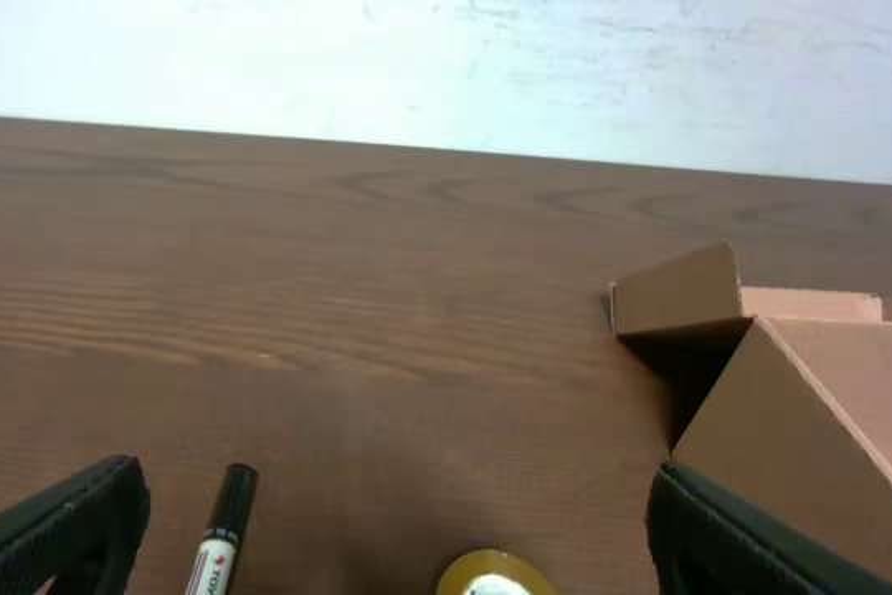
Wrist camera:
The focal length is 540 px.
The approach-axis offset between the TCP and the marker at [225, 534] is 91 mm.
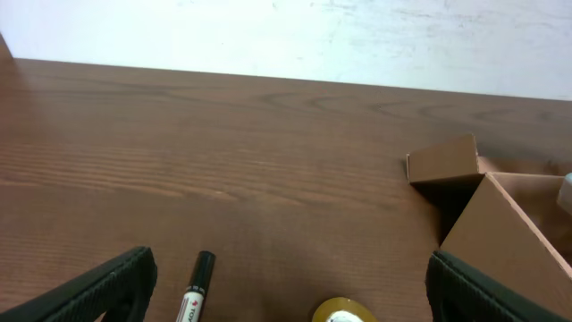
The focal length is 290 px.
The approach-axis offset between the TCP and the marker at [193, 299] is 83 mm.
